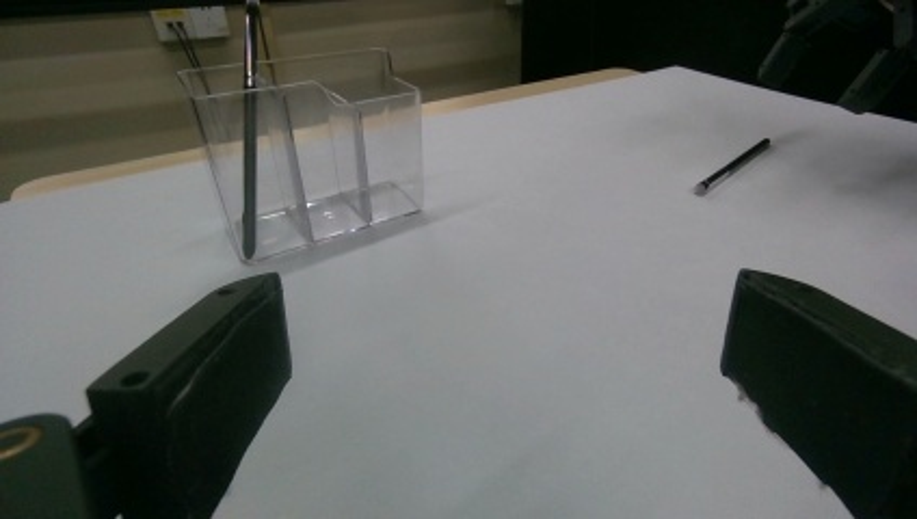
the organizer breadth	5 inches
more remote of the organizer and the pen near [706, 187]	the pen
